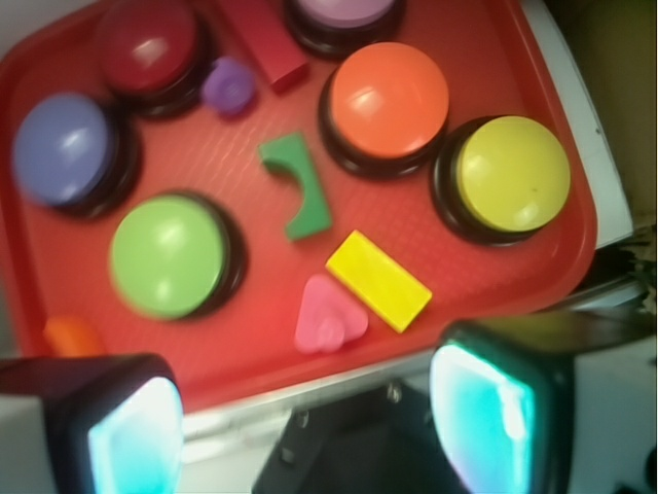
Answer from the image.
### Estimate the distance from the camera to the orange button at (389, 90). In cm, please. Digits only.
20.0

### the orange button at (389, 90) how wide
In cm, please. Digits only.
7.1

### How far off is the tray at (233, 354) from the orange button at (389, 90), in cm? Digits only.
20.1

